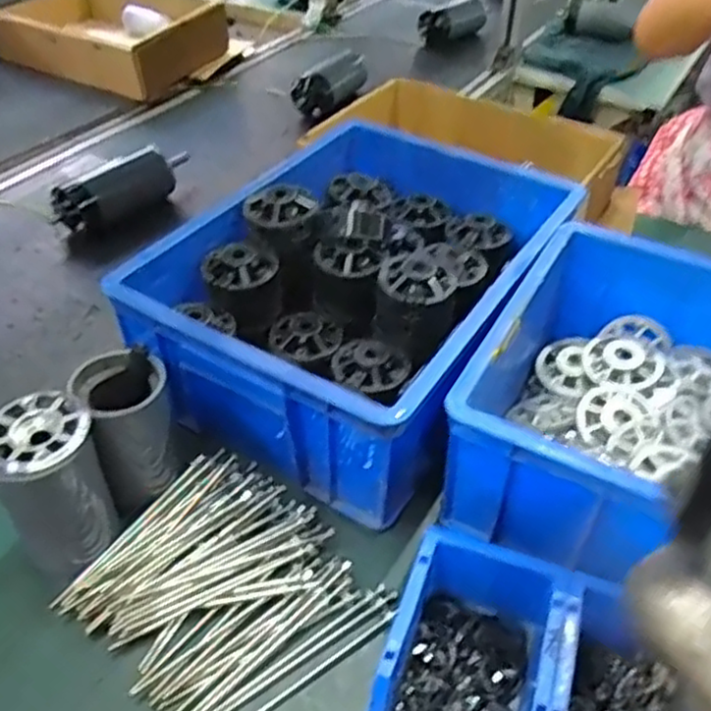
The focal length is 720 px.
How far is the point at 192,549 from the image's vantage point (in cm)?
58.1

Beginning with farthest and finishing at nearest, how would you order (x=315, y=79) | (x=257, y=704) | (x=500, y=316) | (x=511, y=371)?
(x=315, y=79), (x=511, y=371), (x=500, y=316), (x=257, y=704)

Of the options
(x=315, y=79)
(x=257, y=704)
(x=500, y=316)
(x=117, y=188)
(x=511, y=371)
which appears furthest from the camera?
(x=315, y=79)

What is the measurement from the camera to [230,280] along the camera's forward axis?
26.85 inches

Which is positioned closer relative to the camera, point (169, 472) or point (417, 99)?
point (169, 472)

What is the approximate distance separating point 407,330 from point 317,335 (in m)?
0.087

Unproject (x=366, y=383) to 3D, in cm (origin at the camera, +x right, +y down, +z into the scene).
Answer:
(1.0, 2.6, 66.0)

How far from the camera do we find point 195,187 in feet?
3.700

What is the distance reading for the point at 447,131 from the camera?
3.635 feet

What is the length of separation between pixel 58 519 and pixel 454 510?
0.332 meters

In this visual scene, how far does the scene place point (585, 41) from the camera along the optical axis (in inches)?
60.50

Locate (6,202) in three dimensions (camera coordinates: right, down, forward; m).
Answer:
(-0.516, -0.226, 1.064)

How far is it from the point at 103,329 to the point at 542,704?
626mm

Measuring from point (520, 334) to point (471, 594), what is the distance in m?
0.265

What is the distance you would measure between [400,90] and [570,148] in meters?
0.269

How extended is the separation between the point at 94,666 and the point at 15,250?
62.4 centimetres

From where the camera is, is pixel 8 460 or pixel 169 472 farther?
pixel 169 472

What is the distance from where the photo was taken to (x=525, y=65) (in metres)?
1.492

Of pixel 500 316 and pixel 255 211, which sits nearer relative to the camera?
pixel 500 316

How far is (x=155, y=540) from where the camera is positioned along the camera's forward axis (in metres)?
0.585

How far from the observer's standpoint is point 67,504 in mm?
604

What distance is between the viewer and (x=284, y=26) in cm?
170.1

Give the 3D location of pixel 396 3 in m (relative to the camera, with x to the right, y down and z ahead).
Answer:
(0.105, -0.908, 1.855)
